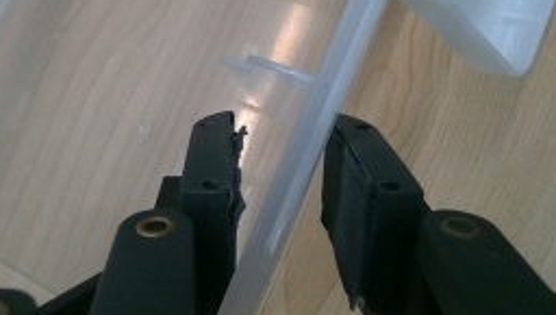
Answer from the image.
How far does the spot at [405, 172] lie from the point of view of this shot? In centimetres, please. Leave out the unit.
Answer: 8.3
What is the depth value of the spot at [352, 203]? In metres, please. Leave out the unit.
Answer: 0.086
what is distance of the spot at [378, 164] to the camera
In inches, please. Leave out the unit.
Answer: 3.4
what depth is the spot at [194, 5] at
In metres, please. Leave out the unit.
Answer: 0.189
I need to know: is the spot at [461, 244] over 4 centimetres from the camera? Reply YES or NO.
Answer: YES.
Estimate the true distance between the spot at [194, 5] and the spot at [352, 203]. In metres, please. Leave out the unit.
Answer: 0.133
